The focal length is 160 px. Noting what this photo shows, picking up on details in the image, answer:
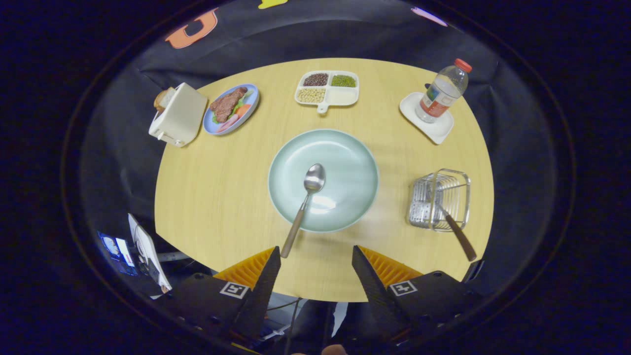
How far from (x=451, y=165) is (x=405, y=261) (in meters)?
0.257

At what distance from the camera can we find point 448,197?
0.247 metres

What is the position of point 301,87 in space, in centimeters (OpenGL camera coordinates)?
(-4.9, 28.5, -35.1)

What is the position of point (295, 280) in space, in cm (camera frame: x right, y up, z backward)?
(-4.9, -23.2, -25.6)

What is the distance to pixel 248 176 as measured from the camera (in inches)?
12.84

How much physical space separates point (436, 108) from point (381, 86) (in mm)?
186

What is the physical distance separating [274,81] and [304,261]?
0.565 m

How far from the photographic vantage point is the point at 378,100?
1.087ft

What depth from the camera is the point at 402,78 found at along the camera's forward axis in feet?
1.126

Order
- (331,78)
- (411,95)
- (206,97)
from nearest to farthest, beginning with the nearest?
(411,95), (331,78), (206,97)

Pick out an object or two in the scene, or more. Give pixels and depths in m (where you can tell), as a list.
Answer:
- round counter (207, 197): 0.332 m
- bottle (441, 93)
- fork (456, 229)
- spoon (305, 202): 0.277 m
- plate (345, 148): 0.300 m
- toaster (180, 113)

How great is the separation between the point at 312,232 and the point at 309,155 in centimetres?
16.6

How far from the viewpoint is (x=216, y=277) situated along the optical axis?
0.069 meters

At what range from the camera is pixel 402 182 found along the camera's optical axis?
27.7cm

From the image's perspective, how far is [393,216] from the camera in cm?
26.4

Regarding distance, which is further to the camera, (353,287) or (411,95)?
(411,95)

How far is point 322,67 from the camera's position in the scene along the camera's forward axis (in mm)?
388

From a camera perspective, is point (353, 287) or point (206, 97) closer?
point (353, 287)
